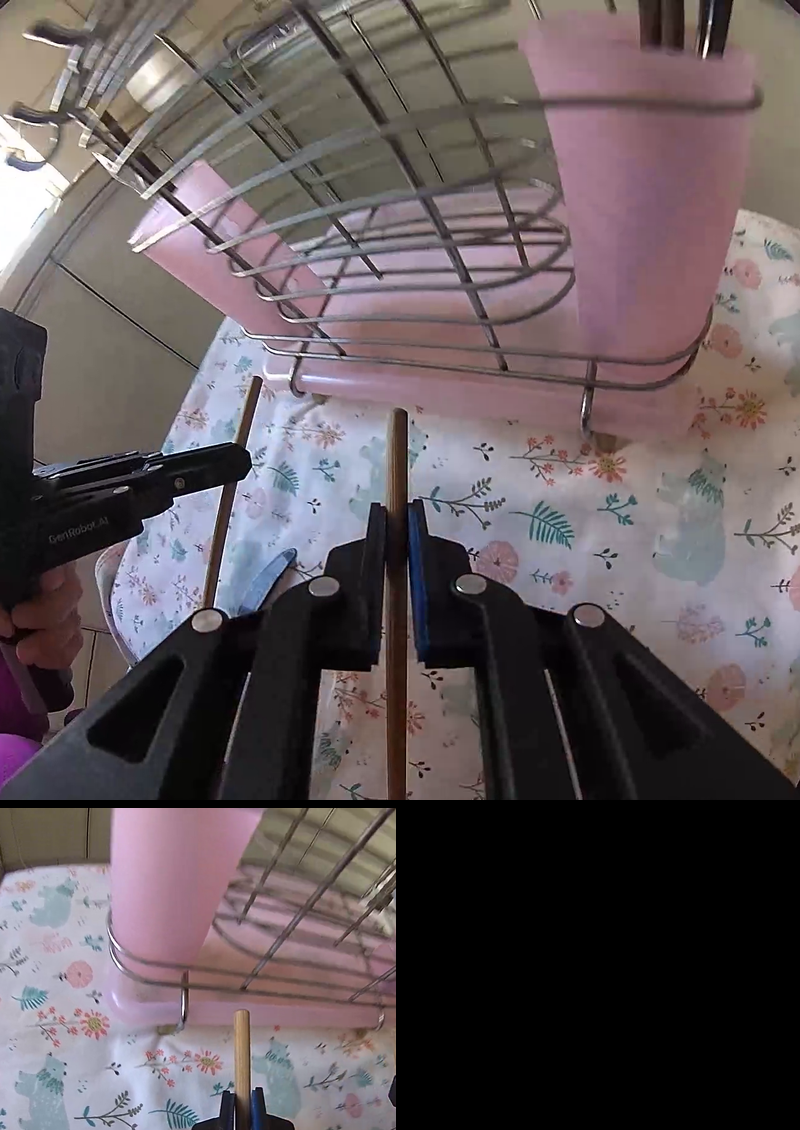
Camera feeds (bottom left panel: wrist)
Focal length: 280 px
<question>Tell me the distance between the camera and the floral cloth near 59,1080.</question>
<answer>15.6 cm</answer>
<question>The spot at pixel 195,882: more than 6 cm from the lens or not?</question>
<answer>yes</answer>
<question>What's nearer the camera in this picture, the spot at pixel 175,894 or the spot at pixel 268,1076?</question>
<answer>the spot at pixel 175,894</answer>
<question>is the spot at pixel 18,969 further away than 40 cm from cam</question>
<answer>no</answer>
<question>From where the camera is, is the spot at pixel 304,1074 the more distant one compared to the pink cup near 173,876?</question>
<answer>yes</answer>
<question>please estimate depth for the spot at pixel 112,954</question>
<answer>16.9 cm</answer>
